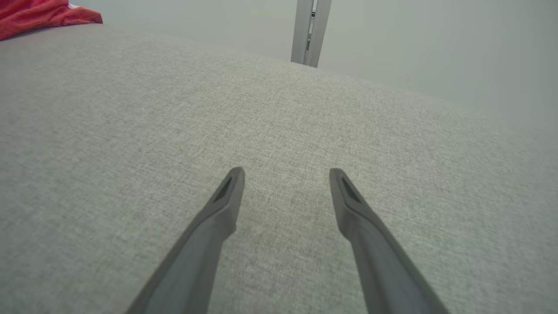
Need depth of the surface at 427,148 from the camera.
16.4 centimeters
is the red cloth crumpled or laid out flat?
crumpled
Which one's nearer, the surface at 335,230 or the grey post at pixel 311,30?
The surface at 335,230
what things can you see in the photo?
red cloth, grey metal post, pale speckled surface, two gripper fingers
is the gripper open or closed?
the gripper is open, with a gap between its two fingers.
